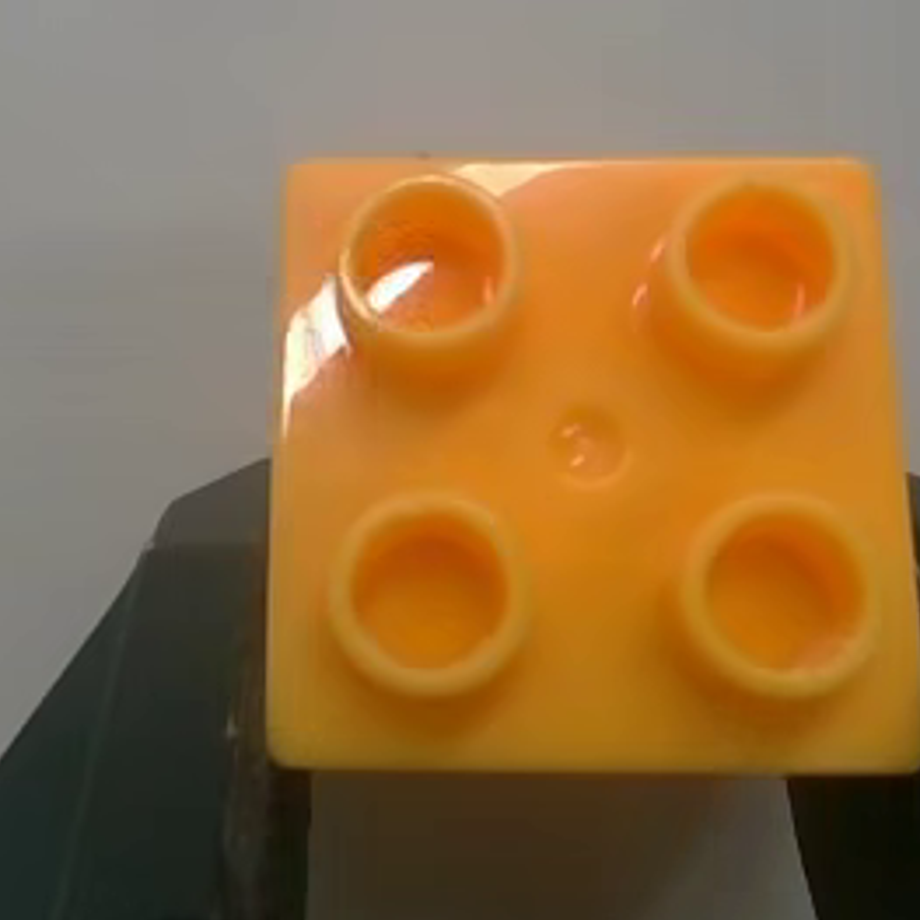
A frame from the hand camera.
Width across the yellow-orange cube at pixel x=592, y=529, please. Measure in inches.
About 1.3 in across.
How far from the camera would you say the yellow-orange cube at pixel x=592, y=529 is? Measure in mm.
Maybe 73 mm.
